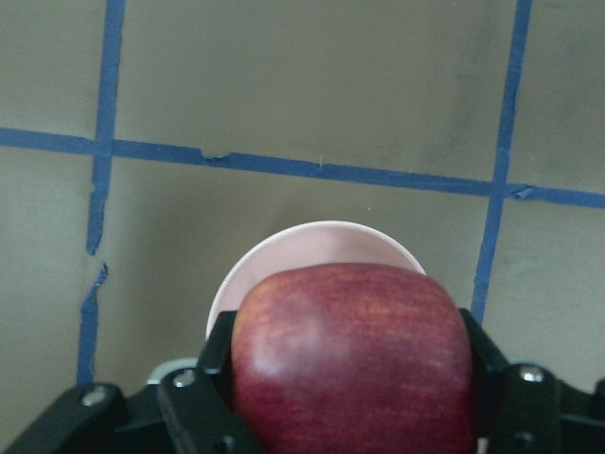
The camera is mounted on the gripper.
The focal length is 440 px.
Do you think pixel (217,346) or pixel (148,293) is closer to the camera?
=> Pixel (217,346).
camera to the apple at (352,355) distance pls
Write numbers in words.
=> Four inches.
Depth of pixel (363,396) from the viewer? Write numbers in words.
=> Four inches.
In terms of distance from the camera, does pixel (578,320) exceed pixel (319,245)? (yes/no)
=> Yes.
I need to know: is pixel (36,296) over 14 inches from the camera? (yes/no)
=> No.
Please estimate how far pixel (578,320) lies from the apple at (352,355). Write numbers in words.
=> Ten inches.
How far into the scene is pixel (433,274), counting from the camera? Write numbers in words.
=> Eleven inches.
